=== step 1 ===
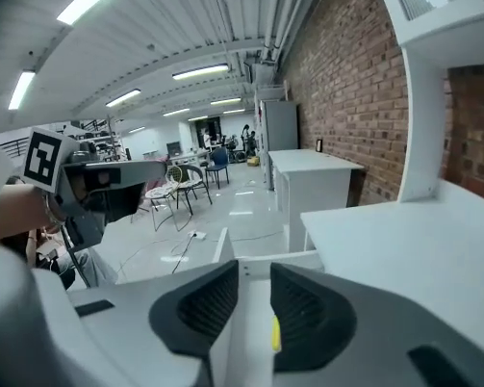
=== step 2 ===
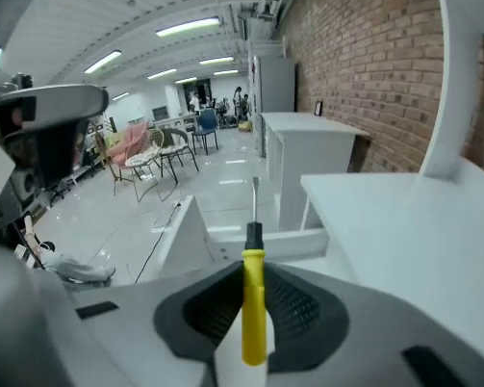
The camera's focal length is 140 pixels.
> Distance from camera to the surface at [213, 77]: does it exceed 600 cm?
No.
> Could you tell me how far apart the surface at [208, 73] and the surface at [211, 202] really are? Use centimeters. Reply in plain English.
Between the surface at [208, 73] and the surface at [211, 202], the distance is 498.7 cm.
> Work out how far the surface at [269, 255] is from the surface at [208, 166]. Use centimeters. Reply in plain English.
As the crow flies, the surface at [269, 255] to the surface at [208, 166] is 215.6 cm.
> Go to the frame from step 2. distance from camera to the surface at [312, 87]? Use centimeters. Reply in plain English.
Looking through the camera, the surface at [312, 87] is about 138.1 cm away.
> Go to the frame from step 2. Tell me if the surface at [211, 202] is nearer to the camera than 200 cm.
Yes.
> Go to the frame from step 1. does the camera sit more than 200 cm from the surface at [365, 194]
No.
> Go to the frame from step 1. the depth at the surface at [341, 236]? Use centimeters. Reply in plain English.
From where the picture was taken, the surface at [341, 236] is about 28.5 cm away.
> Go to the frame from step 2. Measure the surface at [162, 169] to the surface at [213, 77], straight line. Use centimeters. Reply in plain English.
The distance of the surface at [162, 169] from the surface at [213, 77] is about 412.5 cm.
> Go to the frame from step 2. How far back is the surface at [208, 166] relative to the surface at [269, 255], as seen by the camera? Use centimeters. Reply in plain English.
Taking the surface at [269, 255] as the reference, the surface at [208, 166] is farther away by 198.5 cm.
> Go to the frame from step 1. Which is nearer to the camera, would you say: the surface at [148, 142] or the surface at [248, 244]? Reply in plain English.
Between the surface at [148, 142] and the surface at [248, 244], the lens is nearest to the surface at [248, 244].
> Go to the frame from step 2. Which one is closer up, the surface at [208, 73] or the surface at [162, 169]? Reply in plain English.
In the depth comparison of the surface at [208, 73] and the surface at [162, 169], the closer one is the surface at [162, 169].
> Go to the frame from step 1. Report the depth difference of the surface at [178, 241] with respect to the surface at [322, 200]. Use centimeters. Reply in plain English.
With the surface at [322, 200] set to zero depth, the surface at [178, 241] sits at 64.2 cm.
